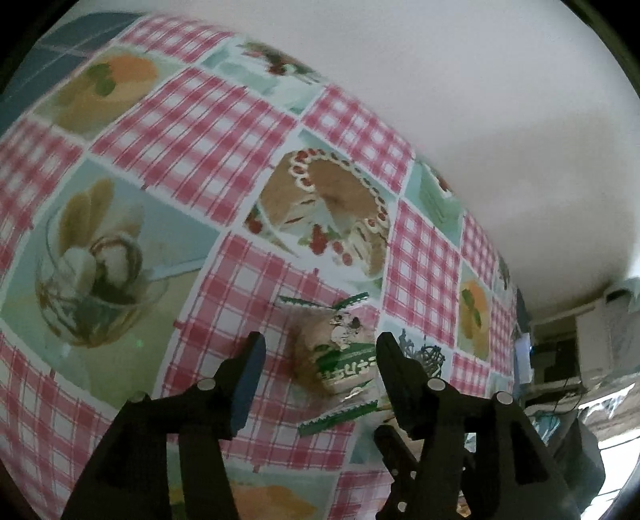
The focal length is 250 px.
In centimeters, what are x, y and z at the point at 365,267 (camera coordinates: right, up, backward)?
(3.6, 0.6, -18.7)

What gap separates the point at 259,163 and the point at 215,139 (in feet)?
0.13

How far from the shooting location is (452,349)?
23.0cm

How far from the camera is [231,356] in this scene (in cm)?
11.9

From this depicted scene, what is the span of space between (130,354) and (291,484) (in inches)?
4.64

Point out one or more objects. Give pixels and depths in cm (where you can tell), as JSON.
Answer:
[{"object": "checked tablecloth", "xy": [168, 120], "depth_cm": 12.7}, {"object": "clear snack packet", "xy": [340, 352]}]

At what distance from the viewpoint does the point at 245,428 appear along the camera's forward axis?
0.361ft

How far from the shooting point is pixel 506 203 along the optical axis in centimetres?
31.1

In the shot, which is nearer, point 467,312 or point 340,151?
point 340,151

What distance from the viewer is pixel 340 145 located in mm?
206

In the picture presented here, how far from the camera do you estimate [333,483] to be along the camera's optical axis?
0.401 ft

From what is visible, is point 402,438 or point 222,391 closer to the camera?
point 222,391

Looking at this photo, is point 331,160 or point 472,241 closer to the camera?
point 331,160

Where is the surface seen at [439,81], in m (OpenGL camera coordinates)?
(0.145, 0.233, -0.199)

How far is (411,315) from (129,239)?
215 millimetres

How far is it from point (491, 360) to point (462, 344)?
114mm

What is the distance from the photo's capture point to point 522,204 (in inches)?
11.80

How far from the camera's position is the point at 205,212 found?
13.1 cm
